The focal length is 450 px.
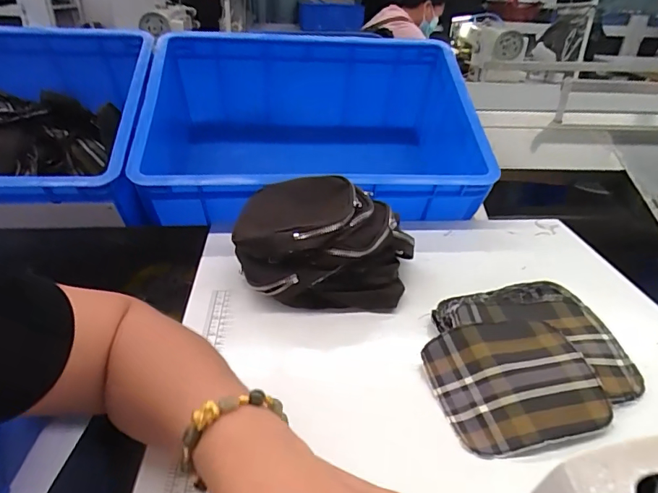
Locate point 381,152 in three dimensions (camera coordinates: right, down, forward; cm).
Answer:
(10.6, -19.1, 92.0)

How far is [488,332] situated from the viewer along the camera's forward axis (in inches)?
17.06

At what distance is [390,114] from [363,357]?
0.667 metres

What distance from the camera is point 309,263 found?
0.476 meters

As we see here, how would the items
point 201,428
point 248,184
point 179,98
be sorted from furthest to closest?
point 179,98, point 248,184, point 201,428

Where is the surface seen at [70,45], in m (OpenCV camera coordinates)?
(-0.435, -0.338, 0.763)

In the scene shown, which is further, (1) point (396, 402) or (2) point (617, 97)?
(2) point (617, 97)

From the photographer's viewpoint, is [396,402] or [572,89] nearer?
[396,402]

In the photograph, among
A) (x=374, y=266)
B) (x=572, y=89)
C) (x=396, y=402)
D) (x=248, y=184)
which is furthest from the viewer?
(x=572, y=89)

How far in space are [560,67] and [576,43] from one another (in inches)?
17.43

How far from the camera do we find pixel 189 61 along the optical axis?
78.5 centimetres

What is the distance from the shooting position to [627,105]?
107.5cm

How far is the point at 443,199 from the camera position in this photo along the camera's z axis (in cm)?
67.2

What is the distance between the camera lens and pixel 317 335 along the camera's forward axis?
463 millimetres

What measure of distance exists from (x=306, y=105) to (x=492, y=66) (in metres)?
0.815

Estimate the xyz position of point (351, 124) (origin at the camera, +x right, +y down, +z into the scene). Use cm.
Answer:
(4.6, -24.6, 91.5)

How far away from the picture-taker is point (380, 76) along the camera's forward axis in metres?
0.874

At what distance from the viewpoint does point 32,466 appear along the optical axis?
2.269ft

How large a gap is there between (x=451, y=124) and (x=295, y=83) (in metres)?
0.306

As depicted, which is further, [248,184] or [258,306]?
[248,184]

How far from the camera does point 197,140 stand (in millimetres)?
885

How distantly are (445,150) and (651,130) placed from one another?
0.545 meters

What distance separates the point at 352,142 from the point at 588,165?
493 mm
